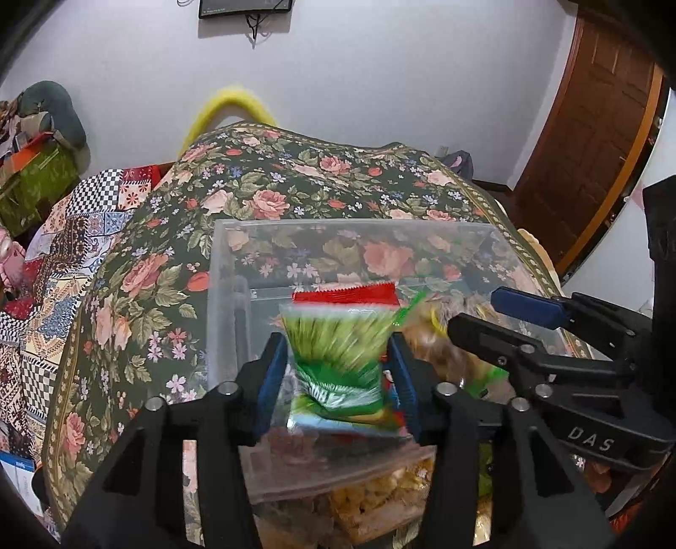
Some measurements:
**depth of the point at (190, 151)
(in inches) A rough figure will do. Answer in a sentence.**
The point at (190, 151) sits 15 in from the camera.

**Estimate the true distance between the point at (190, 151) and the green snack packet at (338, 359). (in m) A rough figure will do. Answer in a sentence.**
The green snack packet at (338, 359) lies at a distance from the point at (190, 151) of about 0.47 m.

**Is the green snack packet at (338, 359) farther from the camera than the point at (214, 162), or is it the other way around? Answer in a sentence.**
Between the green snack packet at (338, 359) and the point at (214, 162), the more distant from the lens is the point at (214, 162).

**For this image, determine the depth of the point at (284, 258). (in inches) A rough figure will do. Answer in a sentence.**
In camera coordinates, the point at (284, 258) has a depth of 8 in.

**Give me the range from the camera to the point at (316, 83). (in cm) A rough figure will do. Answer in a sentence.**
In camera coordinates, the point at (316, 83) has a depth of 102 cm.

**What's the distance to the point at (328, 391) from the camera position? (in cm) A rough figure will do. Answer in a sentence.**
In this image, the depth of the point at (328, 391) is roughly 11 cm.

